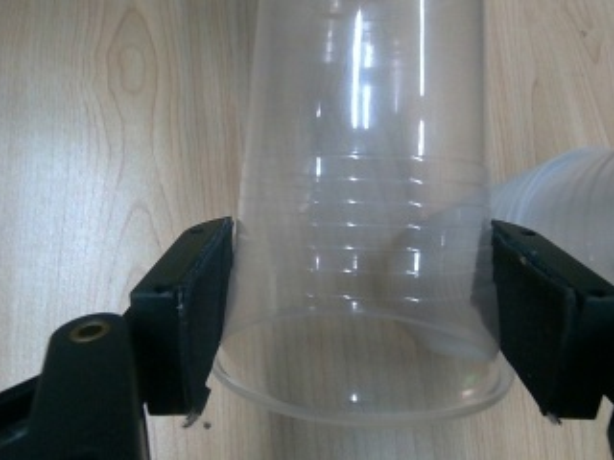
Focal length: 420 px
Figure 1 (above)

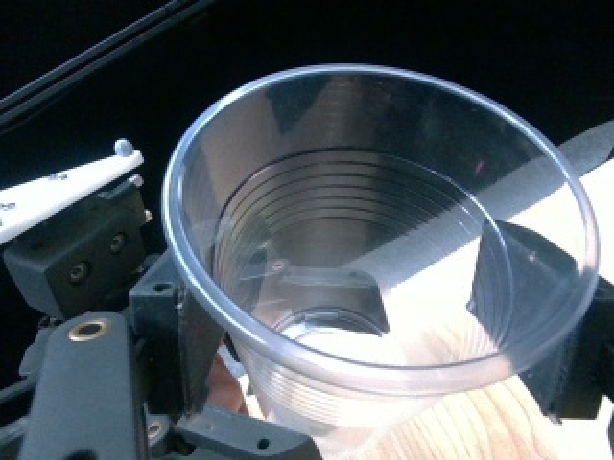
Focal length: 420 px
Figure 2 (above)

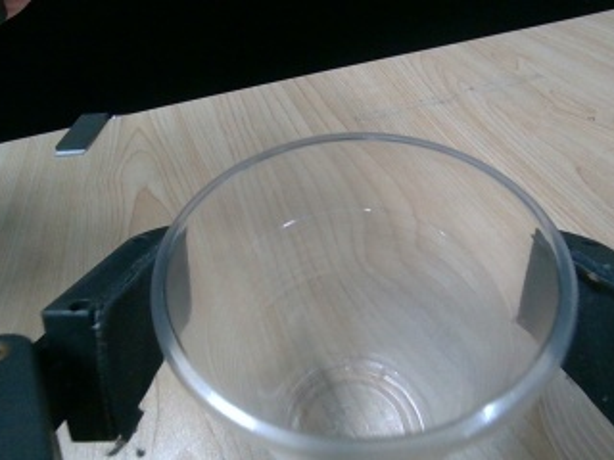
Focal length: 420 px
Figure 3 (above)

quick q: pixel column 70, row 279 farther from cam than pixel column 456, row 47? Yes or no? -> No.
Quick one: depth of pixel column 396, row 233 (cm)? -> 13 cm.
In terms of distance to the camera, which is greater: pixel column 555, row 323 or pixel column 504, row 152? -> Pixel column 504, row 152.
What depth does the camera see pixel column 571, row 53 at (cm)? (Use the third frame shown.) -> 33 cm.
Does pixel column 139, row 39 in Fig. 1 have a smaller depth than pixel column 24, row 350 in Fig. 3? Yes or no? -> No.
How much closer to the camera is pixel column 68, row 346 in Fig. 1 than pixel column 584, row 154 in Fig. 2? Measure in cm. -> 119 cm.
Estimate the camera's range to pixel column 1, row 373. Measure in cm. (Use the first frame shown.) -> 16 cm.
